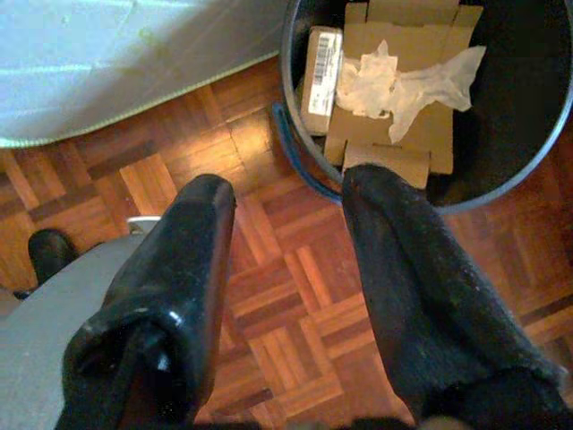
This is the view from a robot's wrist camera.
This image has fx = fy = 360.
[request] How far off is the point at [155, 154] from whoever took this picture (centimetres)? A rough figure will do.
[reply] About 64 cm.
[request] How far is it from the point at [218, 109] over to the point at [320, 308] (centimetres)? A rough figure will do.
[reply] About 41 cm.
[request] Say the depth of the point at [218, 109]. Measure in centimetres. A rough figure will do.
[reply] About 64 cm.
[request] Given 20 cm, is the point at [371, 193] nearer the camera than that?
[reply] Yes.
[request] Tell me if the point at [307, 374] is nearer to the camera than 45 cm.
[reply] No.
